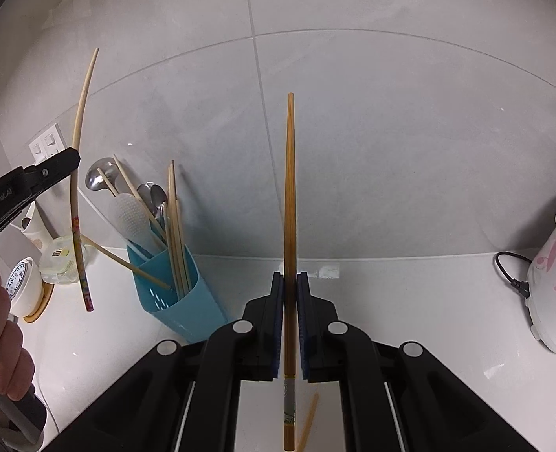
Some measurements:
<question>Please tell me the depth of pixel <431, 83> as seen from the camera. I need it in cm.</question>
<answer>about 18.4 cm</answer>
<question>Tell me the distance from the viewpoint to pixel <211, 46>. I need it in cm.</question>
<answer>about 19.4 cm</answer>
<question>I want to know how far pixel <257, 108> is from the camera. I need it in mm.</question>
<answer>about 242 mm</answer>
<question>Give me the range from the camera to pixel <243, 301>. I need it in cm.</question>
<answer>about 37.1 cm</answer>
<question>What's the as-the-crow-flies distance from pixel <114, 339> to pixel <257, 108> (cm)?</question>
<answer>about 44.1 cm</answer>
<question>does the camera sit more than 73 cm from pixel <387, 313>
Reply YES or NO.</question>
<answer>NO</answer>
